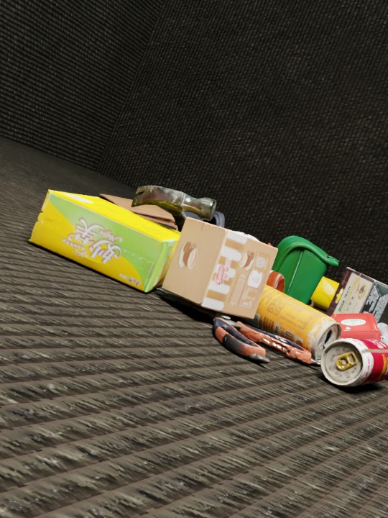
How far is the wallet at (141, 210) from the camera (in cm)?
111.3
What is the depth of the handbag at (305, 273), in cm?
128.0
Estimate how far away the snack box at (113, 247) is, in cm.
86.9
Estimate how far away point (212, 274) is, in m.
0.755
